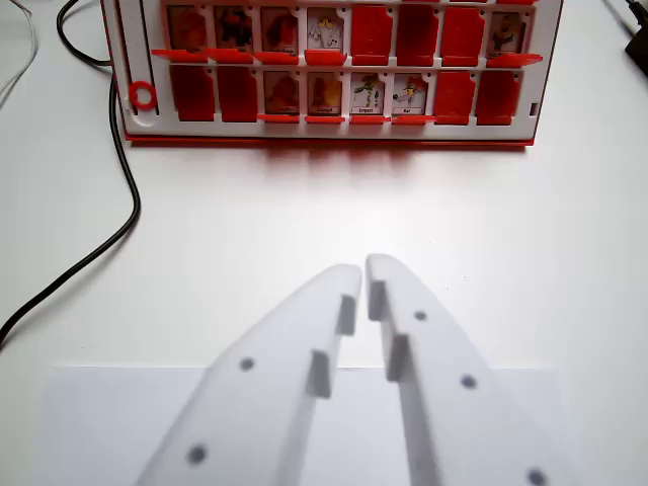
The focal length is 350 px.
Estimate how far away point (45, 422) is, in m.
0.185
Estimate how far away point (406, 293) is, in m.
0.086
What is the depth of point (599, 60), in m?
0.323
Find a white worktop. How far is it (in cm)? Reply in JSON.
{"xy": [304, 213], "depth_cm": 24.9}
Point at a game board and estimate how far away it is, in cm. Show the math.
Position in the image: (328, 130)
Edges: (118, 73), (548, 73)
Apparent span = 548 - 118 = 430 px
Physical span ≈ 30.2 cm
Depth = focal length * physical span / apparent span = 350 * 30.2 / 430 = 24.6 cm
